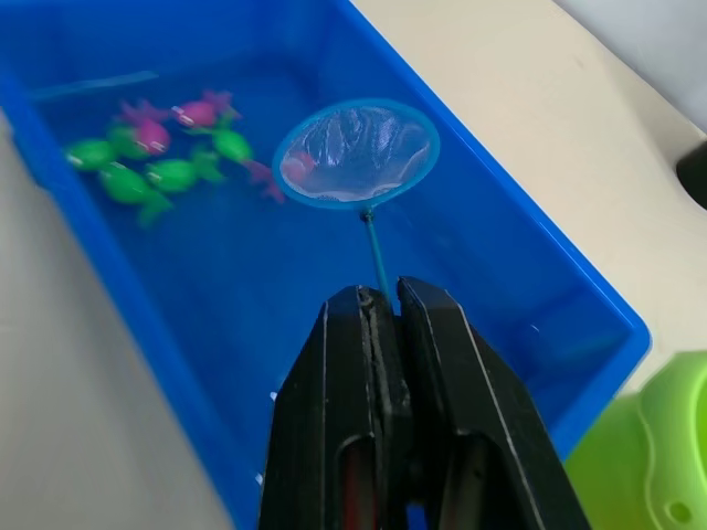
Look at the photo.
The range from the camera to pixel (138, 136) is 23 cm.
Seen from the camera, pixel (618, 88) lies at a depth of 50 cm.
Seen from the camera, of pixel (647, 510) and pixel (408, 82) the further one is pixel (408, 82).
